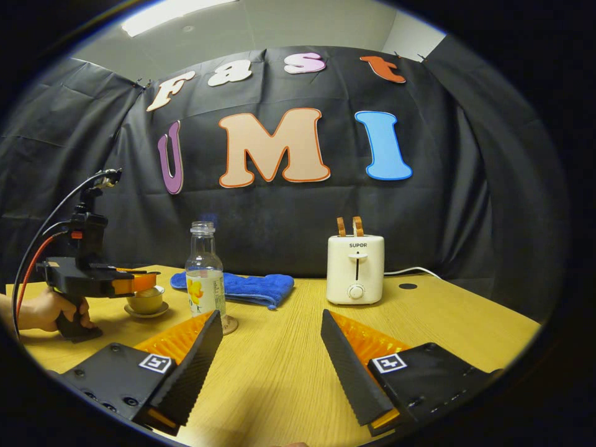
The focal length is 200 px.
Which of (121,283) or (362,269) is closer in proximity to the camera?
(121,283)

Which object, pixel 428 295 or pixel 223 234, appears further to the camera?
pixel 223 234

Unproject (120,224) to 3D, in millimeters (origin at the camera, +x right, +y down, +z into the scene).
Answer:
(-928, -2, 731)

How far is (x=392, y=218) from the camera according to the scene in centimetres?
58.8

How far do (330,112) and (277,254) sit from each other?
0.60 meters

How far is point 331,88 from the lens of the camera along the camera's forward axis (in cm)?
59.8

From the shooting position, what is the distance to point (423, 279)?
54.5 cm

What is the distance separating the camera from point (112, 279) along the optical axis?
186 millimetres

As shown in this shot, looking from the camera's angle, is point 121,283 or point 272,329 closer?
point 121,283

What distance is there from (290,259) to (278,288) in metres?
0.20

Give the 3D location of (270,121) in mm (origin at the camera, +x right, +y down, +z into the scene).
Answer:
(-87, -414, 621)

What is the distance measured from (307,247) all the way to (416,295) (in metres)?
0.38

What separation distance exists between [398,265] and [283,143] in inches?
23.69

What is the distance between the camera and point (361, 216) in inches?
23.77

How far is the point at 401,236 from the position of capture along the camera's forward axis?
1.928 feet

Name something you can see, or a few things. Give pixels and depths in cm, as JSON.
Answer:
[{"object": "white toaster", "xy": [355, 268], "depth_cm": 38.7}, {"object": "tan teacup", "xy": [146, 302], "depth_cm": 25.7}, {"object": "wooden table", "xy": [281, 372], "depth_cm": 17.8}]

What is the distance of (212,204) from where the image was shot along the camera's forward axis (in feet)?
2.18

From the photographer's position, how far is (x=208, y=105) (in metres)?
0.65
